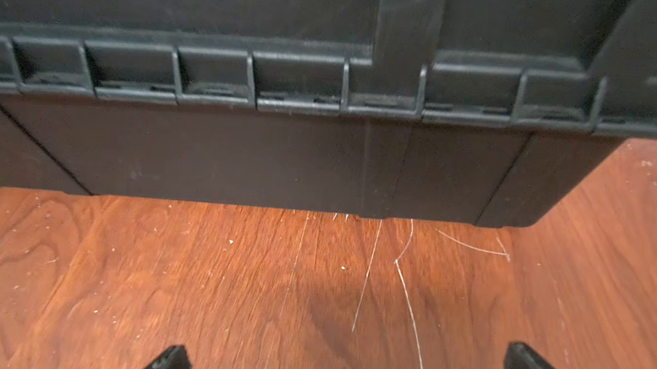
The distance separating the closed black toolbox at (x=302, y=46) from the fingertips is 9.1 cm.
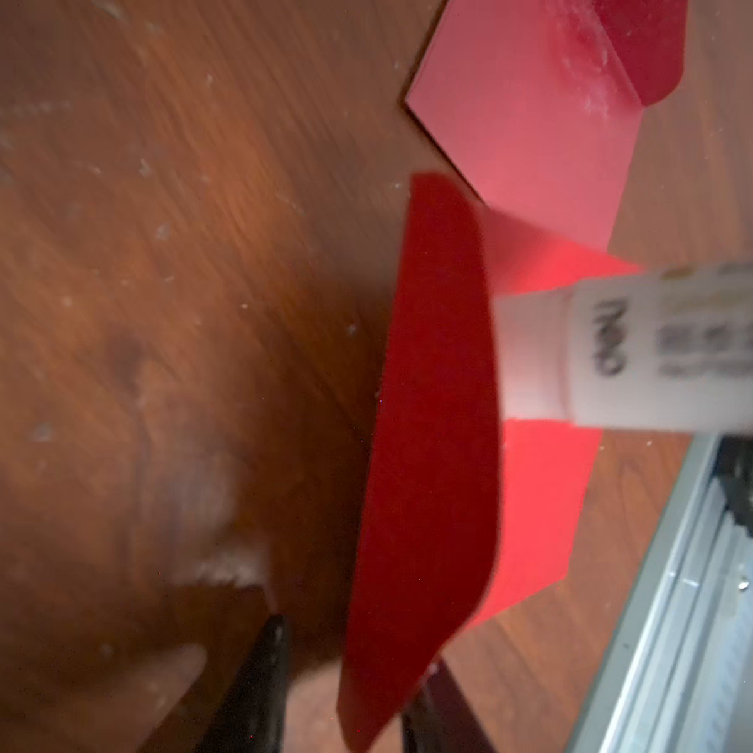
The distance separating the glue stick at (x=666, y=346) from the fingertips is 8.0 cm.
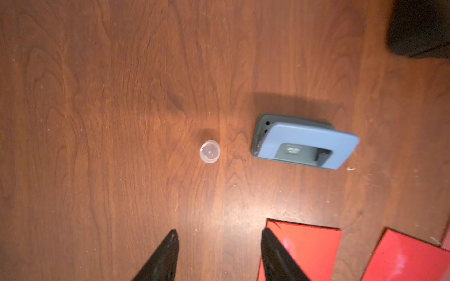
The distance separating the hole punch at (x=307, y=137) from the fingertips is 13.4 cm.
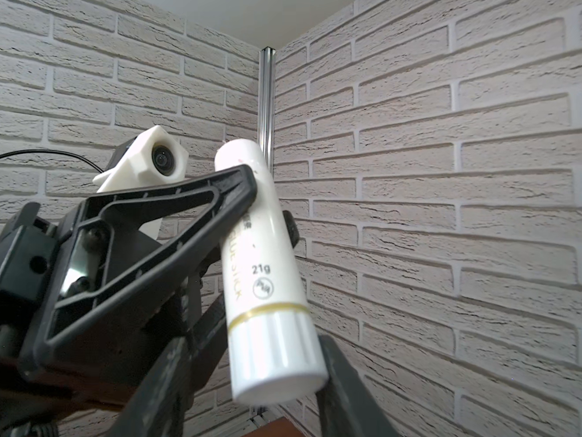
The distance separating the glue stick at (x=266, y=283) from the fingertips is 2.7 cm.
